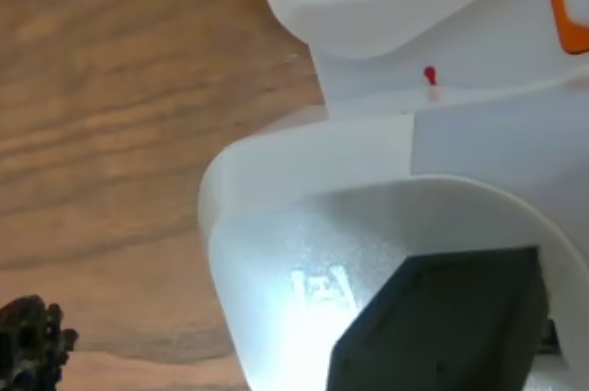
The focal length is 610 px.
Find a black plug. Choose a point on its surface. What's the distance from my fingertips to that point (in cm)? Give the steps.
Where the fingertips would meet: pixel (337, 330), depth: about 9.5 cm
Black plug: pixel (433, 352), depth: about 5.2 cm
Forward = object depth - fingertip depth = 5.2 - 9.5 = -4.3 cm
Right of the fingertips: about 0.8 cm
Down from the fingertips: about -1.4 cm
Total distance = sqrt(forward^2 + right^2 + down^2) = sqrt((-4.3)^2 + 0.8^2 + (-1.4)^2) = 4.6 cm
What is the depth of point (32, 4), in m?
0.167
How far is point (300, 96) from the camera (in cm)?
14.4
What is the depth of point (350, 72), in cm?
10.9
